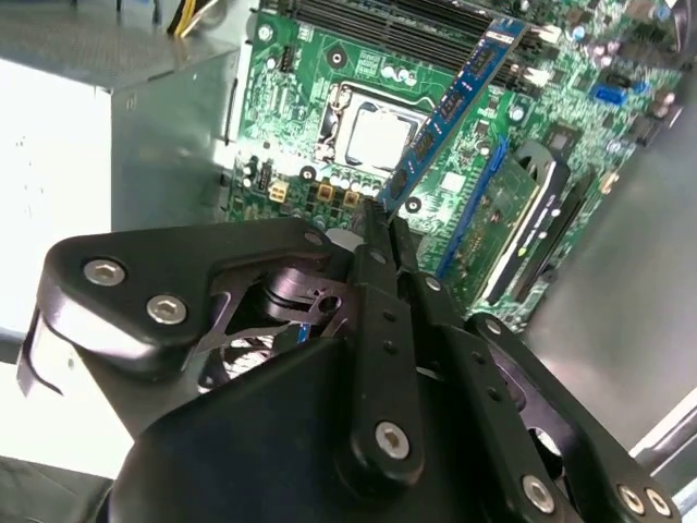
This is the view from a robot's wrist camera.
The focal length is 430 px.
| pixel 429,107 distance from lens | 26.3 centimeters |
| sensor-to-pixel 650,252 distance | 24.1 centimeters |
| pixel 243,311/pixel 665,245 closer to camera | pixel 243,311 |
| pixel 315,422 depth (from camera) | 7.0 centimeters |
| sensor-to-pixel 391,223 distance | 16.2 centimeters |
